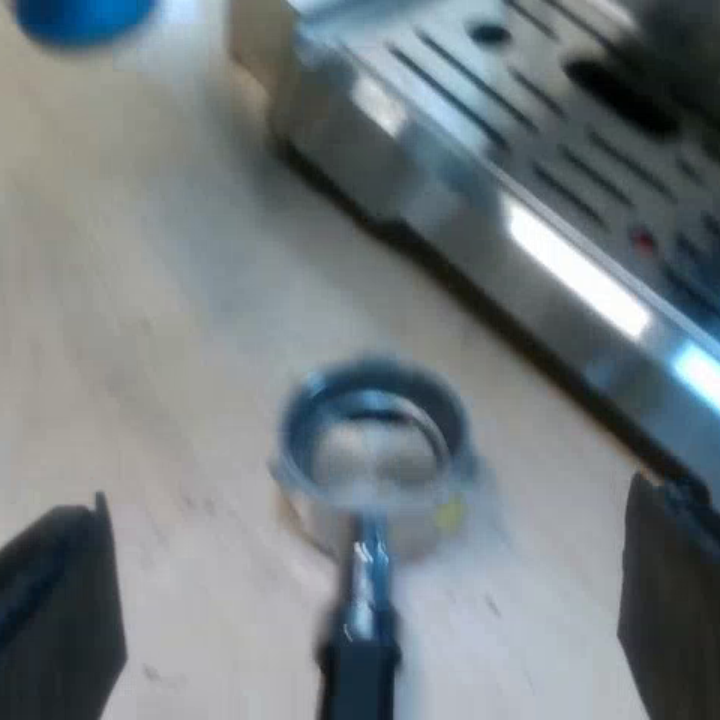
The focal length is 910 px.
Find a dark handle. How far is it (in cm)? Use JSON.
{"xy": [357, 668], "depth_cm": 25.0}
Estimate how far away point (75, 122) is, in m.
0.40
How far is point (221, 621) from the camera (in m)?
0.28
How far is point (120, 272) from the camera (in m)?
0.35
